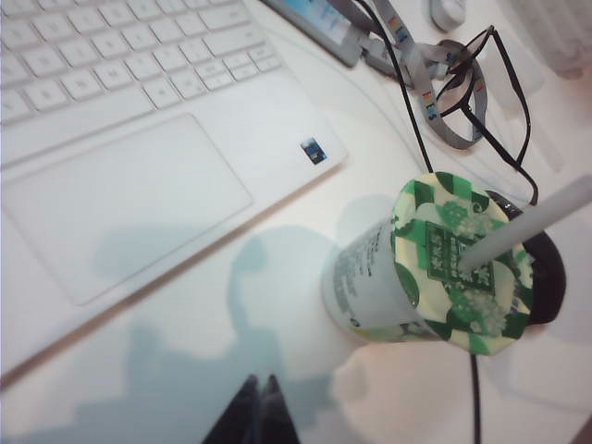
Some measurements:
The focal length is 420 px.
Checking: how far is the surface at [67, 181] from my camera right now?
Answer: 21.1 cm
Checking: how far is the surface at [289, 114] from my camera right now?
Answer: 29.4 cm
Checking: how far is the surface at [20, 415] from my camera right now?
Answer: 18.0 cm
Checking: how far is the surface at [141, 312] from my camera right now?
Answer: 21.5 cm
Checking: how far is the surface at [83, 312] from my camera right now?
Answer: 19.8 cm
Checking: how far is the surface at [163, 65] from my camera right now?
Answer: 25.7 cm
